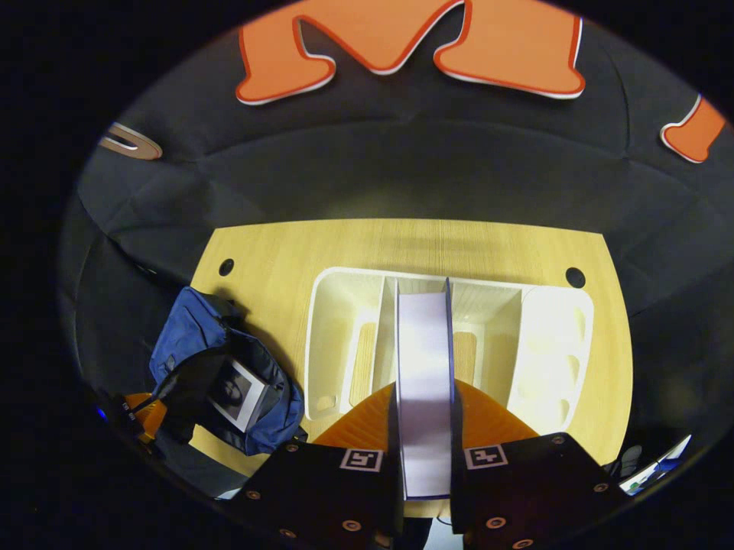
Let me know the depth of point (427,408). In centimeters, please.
11.5 centimeters
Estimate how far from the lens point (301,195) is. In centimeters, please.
44.9 centimeters
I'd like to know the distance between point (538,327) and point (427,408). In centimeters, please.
19.7 centimeters
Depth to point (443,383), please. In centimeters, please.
12.2 centimeters
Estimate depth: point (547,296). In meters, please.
0.225 meters
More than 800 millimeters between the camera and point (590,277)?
no
